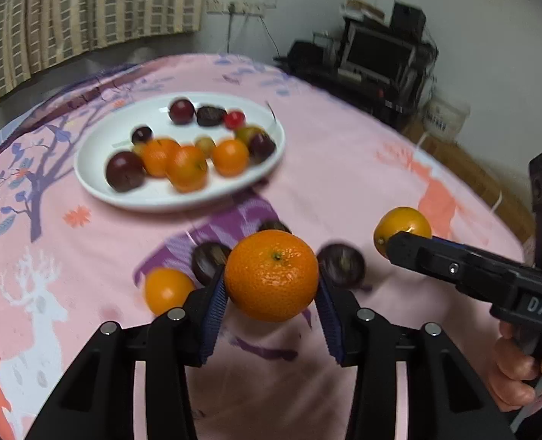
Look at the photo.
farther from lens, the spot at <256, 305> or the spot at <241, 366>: the spot at <241, 366>
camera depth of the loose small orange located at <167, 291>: 12.8 cm
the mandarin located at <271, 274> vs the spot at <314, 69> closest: the mandarin located at <271, 274>
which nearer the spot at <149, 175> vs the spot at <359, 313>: the spot at <359, 313>
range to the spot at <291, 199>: 23.5 cm
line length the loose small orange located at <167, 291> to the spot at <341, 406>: 13.6 cm
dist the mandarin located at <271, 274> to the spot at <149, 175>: 19.3 cm
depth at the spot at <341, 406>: 11.2 cm
